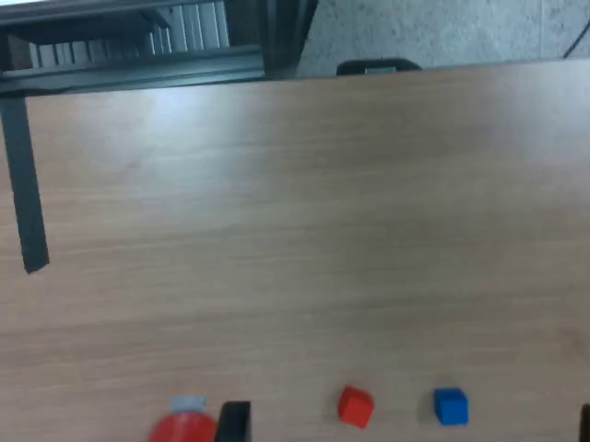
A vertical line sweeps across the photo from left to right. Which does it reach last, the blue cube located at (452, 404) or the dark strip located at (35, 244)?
The blue cube
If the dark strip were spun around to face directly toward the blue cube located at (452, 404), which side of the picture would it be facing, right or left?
Right
